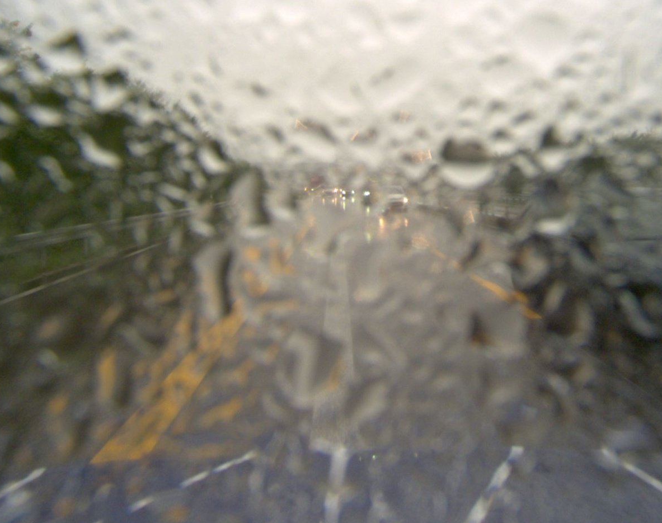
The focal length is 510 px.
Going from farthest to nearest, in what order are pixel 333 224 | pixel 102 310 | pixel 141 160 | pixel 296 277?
pixel 141 160 > pixel 333 224 > pixel 296 277 > pixel 102 310

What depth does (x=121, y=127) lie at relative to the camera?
2425cm

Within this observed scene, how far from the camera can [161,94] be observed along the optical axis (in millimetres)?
26360

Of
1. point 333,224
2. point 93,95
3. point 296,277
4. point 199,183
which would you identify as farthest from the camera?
point 199,183

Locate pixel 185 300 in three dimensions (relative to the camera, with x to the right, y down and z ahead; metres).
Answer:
(-2.20, 0.55, 8.00)

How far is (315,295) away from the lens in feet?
26.0

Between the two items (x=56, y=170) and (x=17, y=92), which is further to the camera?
(x=56, y=170)

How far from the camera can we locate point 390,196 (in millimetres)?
30806

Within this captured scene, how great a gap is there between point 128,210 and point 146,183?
4.06m

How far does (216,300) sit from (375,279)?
2753 millimetres

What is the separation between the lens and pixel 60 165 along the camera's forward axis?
18107 millimetres

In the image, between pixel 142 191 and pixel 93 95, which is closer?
pixel 93 95

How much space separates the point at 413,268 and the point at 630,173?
6590cm

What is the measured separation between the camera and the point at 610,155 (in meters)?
67.8

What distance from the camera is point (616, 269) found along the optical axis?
4.64 metres

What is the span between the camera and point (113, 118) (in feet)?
81.2

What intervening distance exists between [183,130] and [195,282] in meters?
28.2

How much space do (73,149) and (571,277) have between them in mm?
17843

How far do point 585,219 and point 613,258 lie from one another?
9.28ft

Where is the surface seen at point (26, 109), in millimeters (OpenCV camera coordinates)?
(-9903, -4991, 16390)

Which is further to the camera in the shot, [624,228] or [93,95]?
[93,95]

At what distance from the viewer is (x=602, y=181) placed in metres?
69.2

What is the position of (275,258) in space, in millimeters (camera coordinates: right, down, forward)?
(-1296, -119, 12195)
